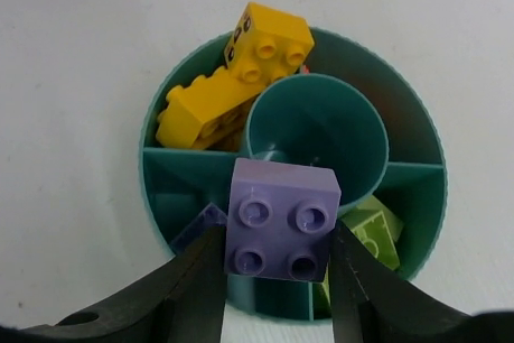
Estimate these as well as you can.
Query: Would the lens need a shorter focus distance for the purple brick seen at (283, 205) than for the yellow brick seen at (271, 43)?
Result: Yes
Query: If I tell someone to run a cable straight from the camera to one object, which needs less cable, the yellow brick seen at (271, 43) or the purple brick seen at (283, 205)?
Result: The purple brick
